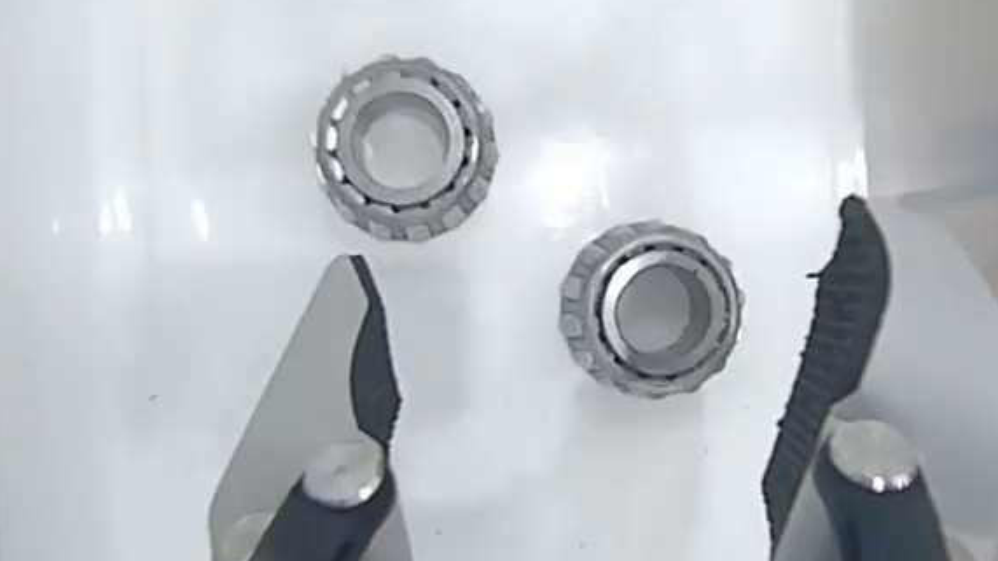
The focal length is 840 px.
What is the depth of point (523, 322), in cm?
18.5
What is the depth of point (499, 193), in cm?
18.4
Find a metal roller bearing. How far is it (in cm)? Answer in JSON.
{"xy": [404, 133], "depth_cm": 17.5}
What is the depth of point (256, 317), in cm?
17.9
